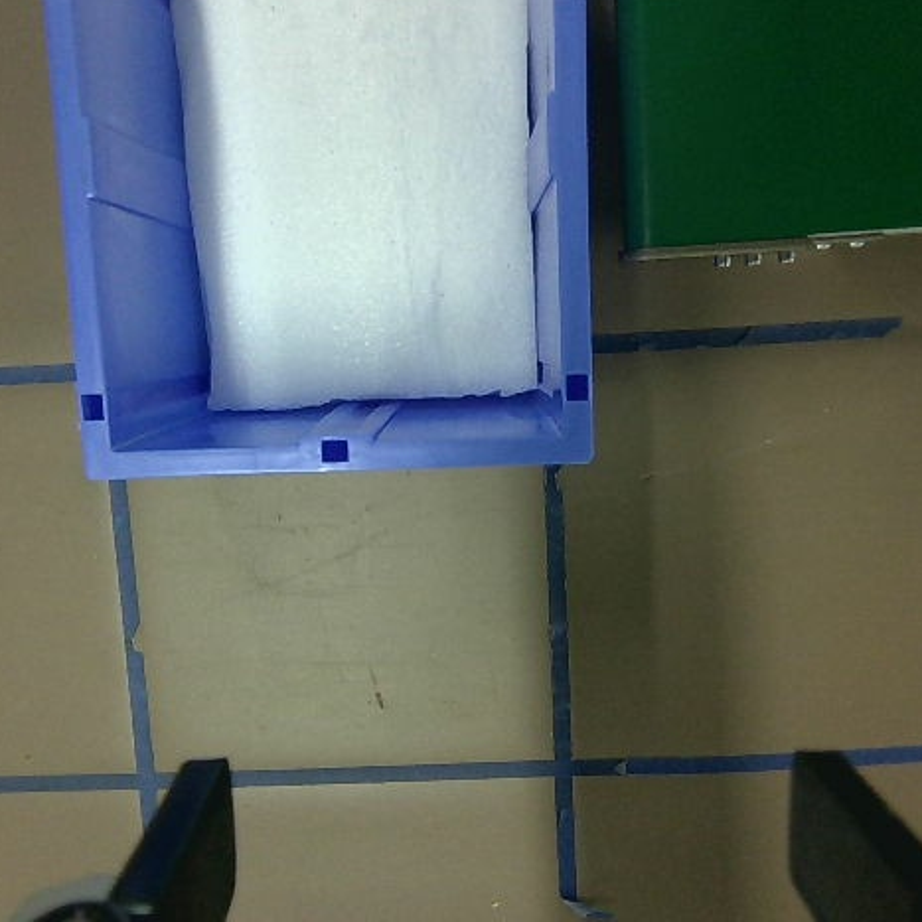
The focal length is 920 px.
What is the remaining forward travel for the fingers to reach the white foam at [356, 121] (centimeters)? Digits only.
30.4
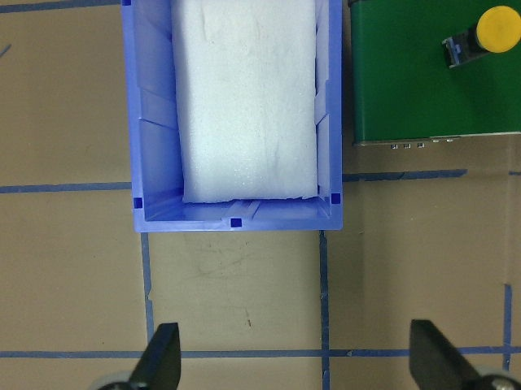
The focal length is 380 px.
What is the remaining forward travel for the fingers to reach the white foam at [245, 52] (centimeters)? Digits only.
31.1
